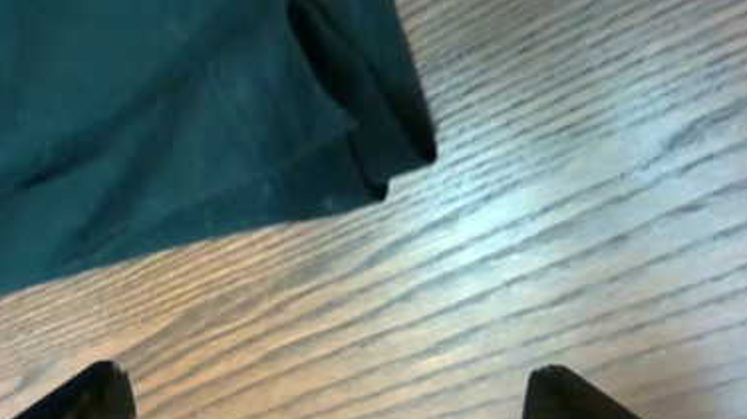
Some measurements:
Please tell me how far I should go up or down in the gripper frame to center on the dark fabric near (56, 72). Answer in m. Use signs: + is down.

-0.025

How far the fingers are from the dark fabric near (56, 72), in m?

0.108

